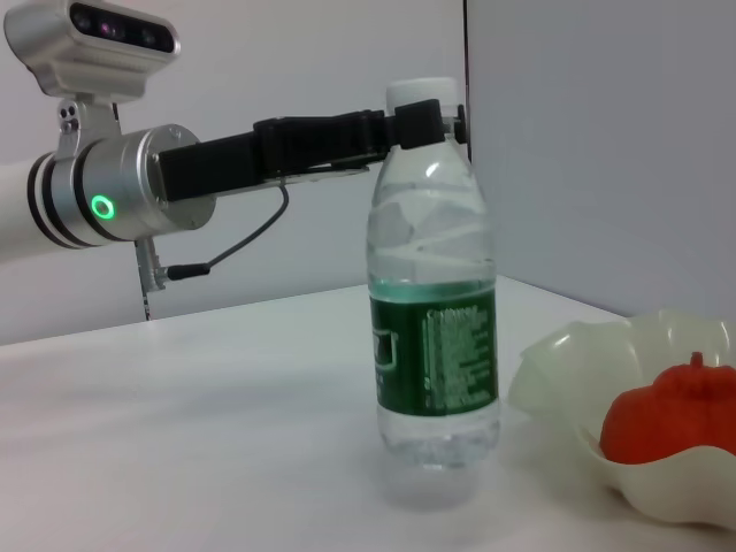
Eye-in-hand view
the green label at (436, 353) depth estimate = 30.3 centimeters
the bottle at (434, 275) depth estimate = 29.8 centimeters
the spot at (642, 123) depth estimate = 60.0 centimeters
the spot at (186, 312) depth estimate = 78.7 centimeters
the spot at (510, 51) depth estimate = 74.7 centimeters
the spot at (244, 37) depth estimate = 73.7 centimeters
